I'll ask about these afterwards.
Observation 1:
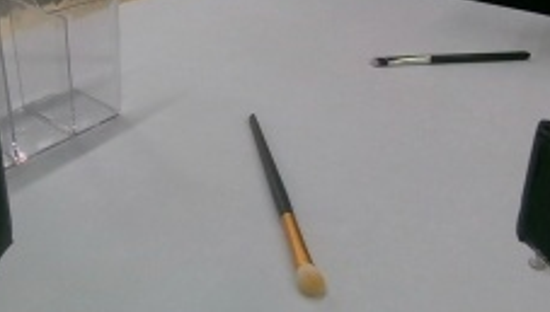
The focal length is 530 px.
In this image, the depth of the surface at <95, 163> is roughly 30.6 centimetres.
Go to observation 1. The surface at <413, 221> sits 29.8 centimetres from the camera.
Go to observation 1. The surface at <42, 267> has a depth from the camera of 23.6 centimetres.
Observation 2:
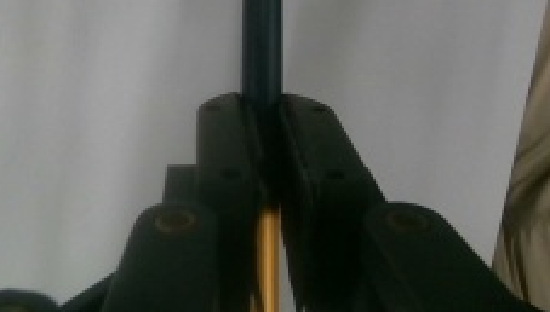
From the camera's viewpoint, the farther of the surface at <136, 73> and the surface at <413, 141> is the surface at <413, 141>.
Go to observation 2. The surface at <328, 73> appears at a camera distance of 19.2 centimetres.
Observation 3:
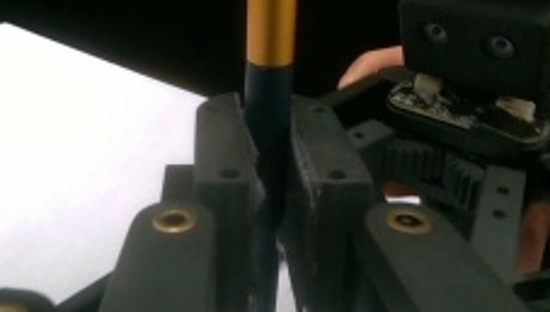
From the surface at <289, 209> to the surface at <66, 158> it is 30.0 centimetres.
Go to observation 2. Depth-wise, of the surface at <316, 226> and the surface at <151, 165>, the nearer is the surface at <316, 226>.
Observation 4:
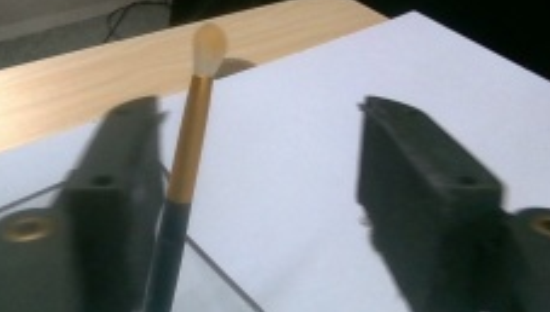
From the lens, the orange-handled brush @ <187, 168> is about 14.3 centimetres away.
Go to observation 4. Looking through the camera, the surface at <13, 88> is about 34.0 centimetres away.
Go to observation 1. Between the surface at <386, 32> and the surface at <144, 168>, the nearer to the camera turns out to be the surface at <144, 168>.
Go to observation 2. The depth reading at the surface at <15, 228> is 16.0 centimetres.
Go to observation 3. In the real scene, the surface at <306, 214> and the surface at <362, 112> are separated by 11.9 centimetres, point to point.
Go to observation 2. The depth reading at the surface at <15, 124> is 15.8 centimetres.
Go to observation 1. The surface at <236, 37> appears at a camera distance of 49.1 centimetres.
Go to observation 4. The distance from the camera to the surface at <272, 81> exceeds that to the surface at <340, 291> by 13.3 centimetres.
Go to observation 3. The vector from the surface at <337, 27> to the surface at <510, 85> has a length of 94.2 centimetres.
